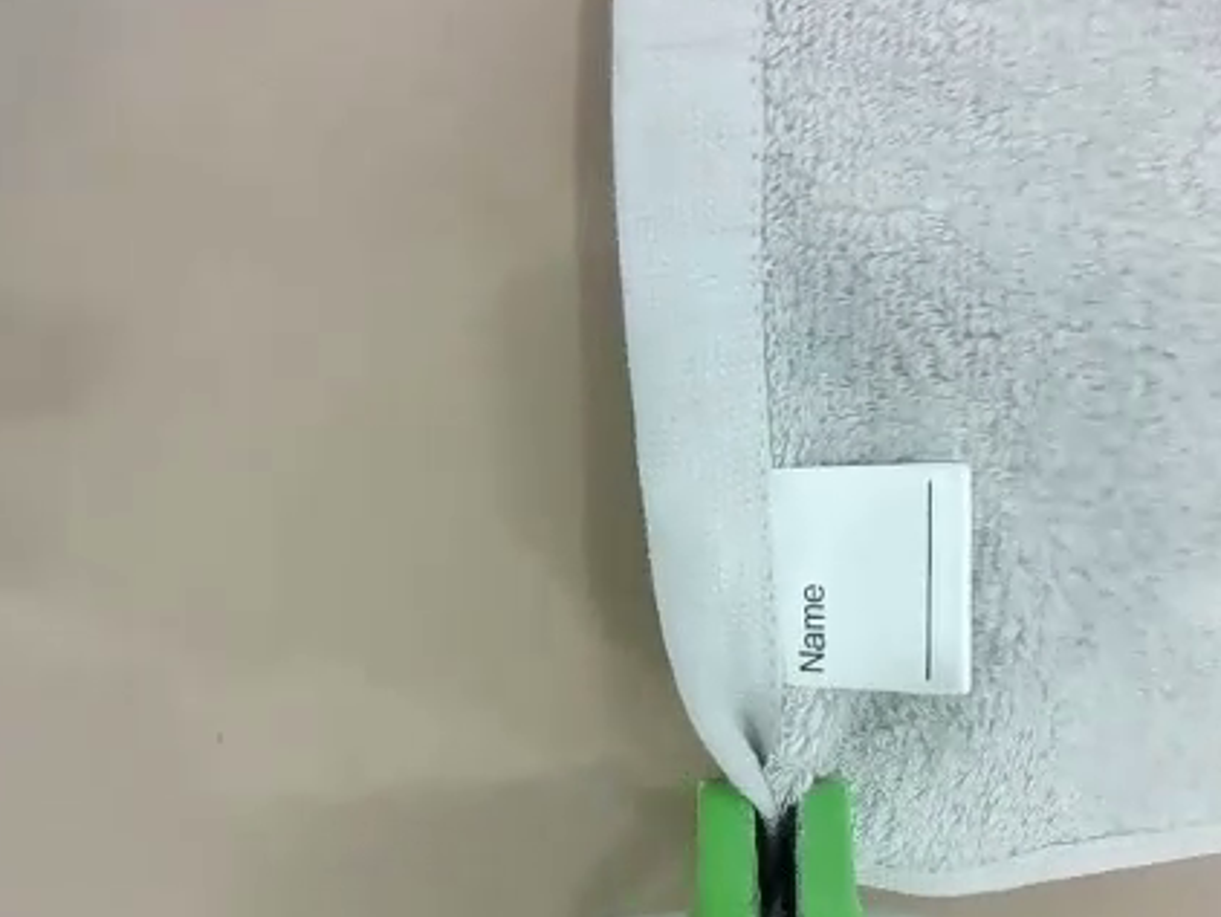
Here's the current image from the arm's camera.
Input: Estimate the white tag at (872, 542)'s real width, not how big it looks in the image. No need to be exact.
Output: ~3cm.
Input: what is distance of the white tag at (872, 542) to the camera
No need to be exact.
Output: ~14cm.
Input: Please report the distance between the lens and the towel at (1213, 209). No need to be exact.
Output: ~13cm.
